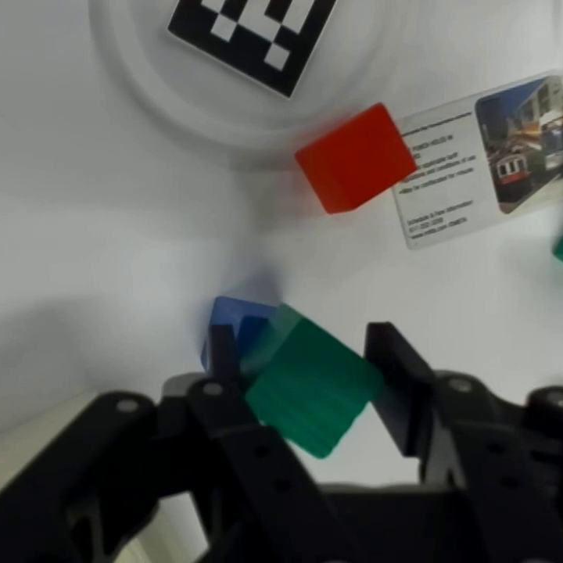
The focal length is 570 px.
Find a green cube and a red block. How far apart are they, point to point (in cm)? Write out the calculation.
Green cube: at (313, 395), depth: about 15.0 cm
Red block: at (356, 159), depth: about 20.8 cm
Offset in the image plane: about 7.9 cm
Depth offset = 20.8 - 15.0 = 5.8 cm
Total distance = sqrt(offset in the image plane^2 + depth offset^2) = sqrt(7.9^2 + 5.8^2) = 9.8 cm
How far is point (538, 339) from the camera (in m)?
0.256
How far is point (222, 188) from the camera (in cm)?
23.1
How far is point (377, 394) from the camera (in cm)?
15.2
